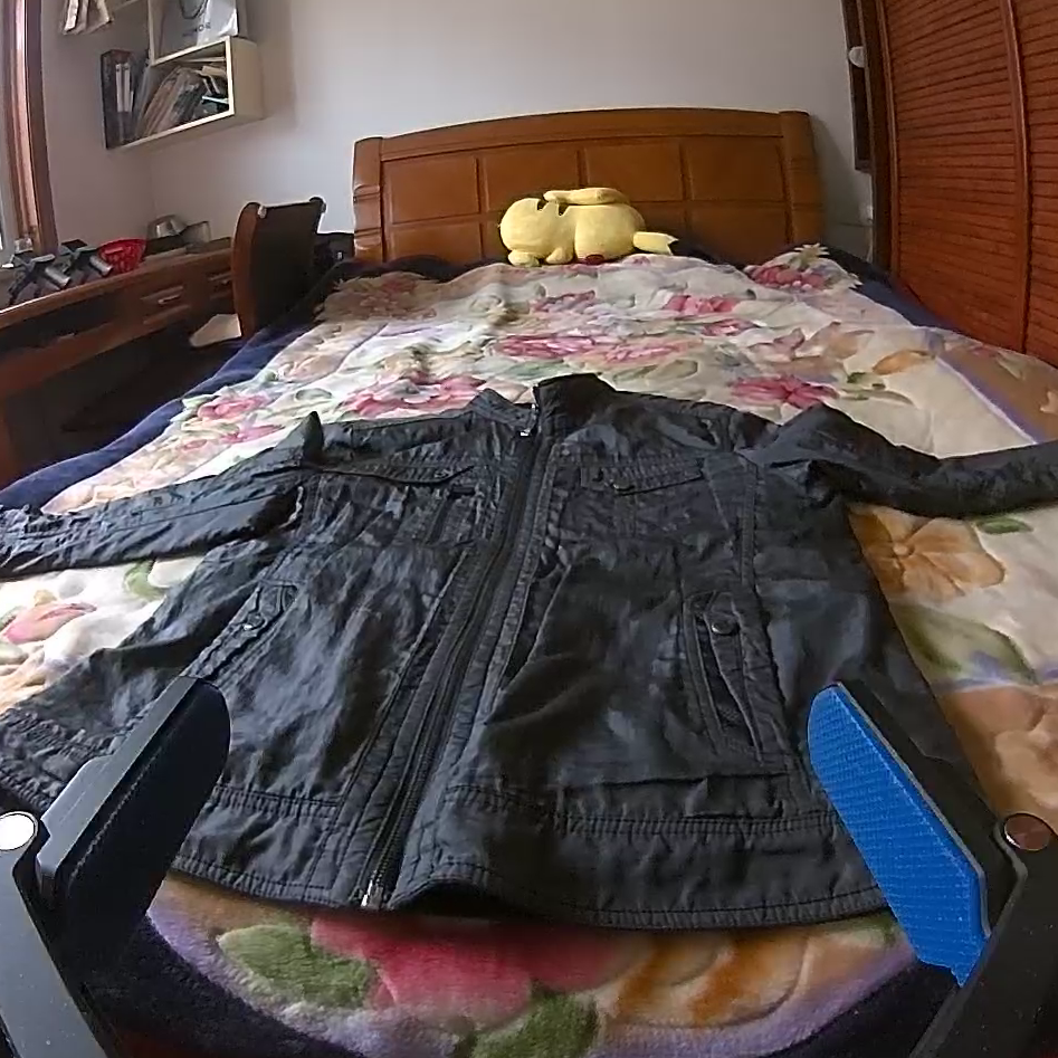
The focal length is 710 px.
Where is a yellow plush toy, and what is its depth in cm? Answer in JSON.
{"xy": [594, 224], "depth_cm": 175.2}
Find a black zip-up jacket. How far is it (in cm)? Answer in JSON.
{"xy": [514, 653], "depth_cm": 37.4}
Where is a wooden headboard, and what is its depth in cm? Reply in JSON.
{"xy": [732, 183], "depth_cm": 191.5}
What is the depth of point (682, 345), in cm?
112.9
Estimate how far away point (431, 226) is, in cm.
206.0
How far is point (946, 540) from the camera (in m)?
0.48
